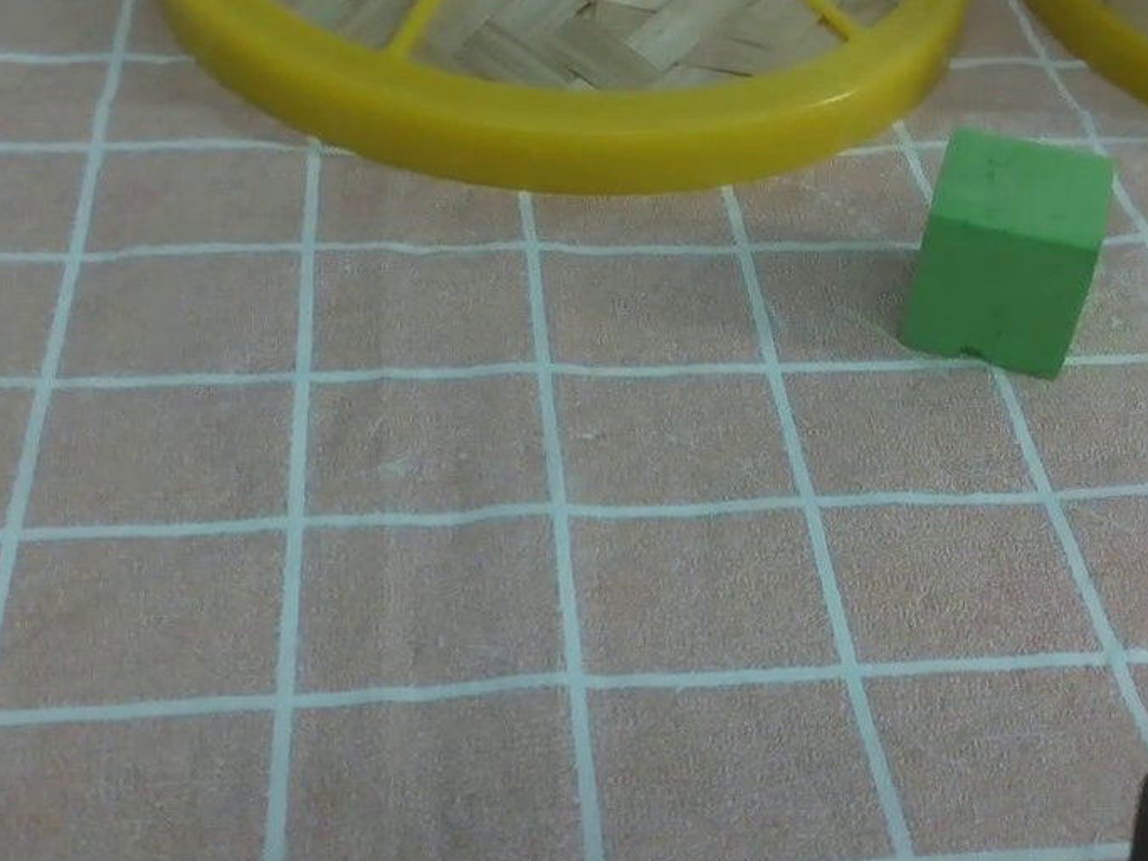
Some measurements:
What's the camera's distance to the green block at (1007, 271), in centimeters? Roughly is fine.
31
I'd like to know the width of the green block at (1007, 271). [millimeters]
35
